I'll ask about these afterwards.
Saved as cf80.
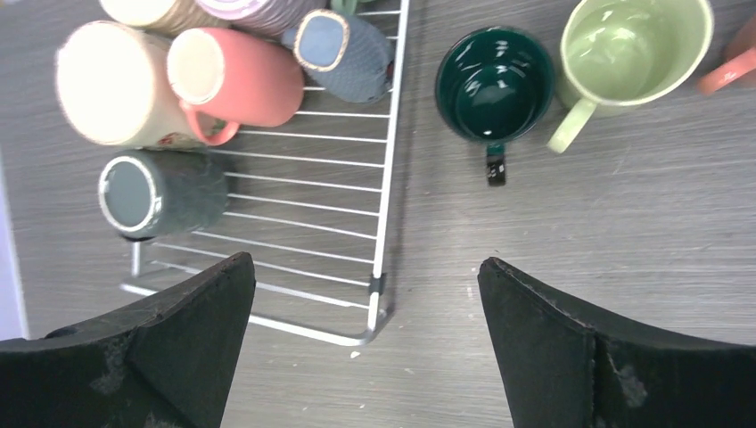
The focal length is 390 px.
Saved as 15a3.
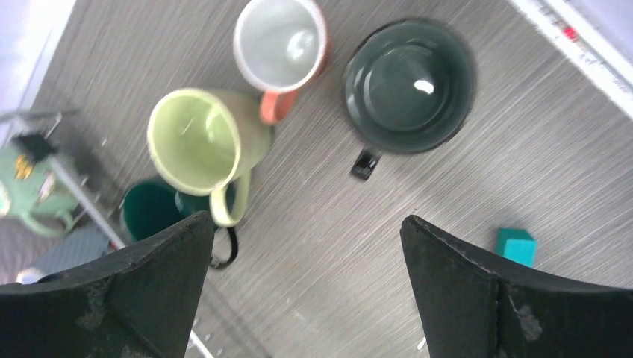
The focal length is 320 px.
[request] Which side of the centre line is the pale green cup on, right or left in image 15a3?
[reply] left
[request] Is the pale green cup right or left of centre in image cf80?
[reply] right
